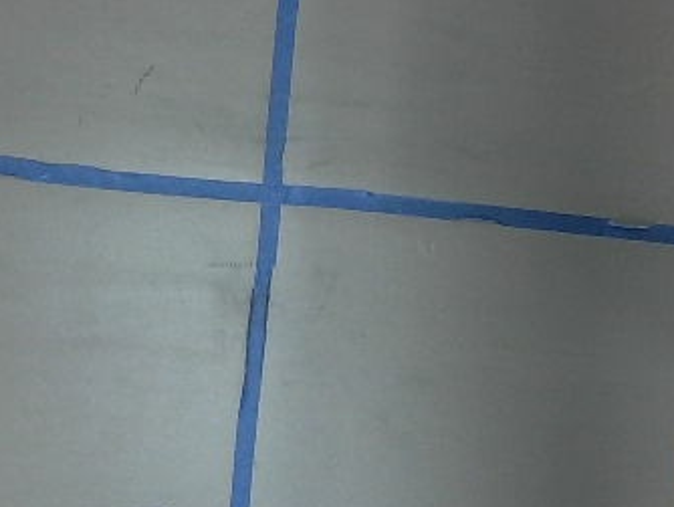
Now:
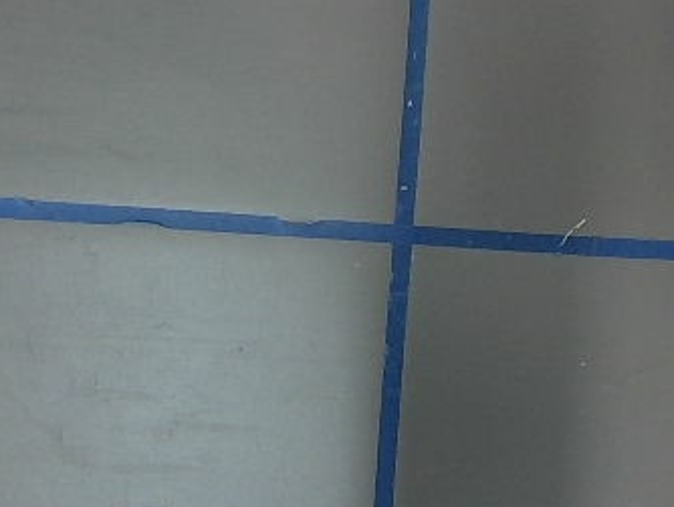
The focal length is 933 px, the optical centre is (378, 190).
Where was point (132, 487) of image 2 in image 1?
[452, 473]
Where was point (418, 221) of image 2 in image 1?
out of view
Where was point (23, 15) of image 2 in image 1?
[374, 9]
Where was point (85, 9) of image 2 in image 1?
[436, 6]
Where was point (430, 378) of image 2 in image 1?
out of view
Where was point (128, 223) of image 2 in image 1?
[464, 219]
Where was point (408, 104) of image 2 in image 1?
out of view
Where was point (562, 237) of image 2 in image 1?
out of view
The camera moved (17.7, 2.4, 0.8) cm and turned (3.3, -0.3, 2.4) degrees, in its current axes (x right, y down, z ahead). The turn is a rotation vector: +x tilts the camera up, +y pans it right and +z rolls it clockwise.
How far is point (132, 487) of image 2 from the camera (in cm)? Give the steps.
Match in image 1: (452, 473)
Lens distortion: small
Without the rotation = (452, 473) rotated by (-3.3, 0.3, -2.4) degrees = (472, 529)
Shift in x = 472 - 132 = 340 px
Pixels from centre = 472 - 378 = 94 px
Depth = (focal length * move right - pixels from centre * move ahead) / shift = (933 * 17.7 - 94 * 0.8) / 340 = (16514.1 - 75.2) / 340 = 16438.9 / 340 = 48.3 cm
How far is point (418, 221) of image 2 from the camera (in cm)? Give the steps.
Match in image 1: out of view, so can't triangulate
Depth: about 48.0 cm
